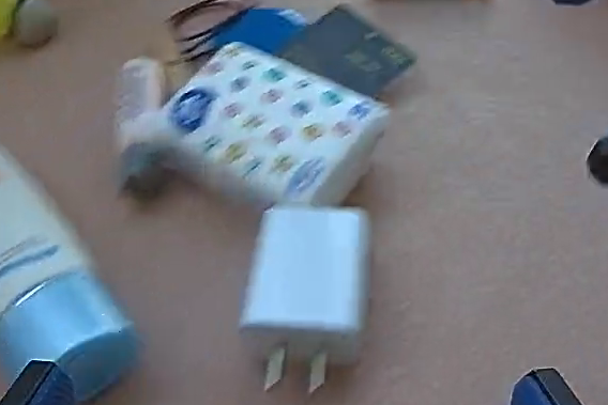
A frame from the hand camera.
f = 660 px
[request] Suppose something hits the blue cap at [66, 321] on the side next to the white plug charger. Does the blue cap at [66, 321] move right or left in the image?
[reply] left
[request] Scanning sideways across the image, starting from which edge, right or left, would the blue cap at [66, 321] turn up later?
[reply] right
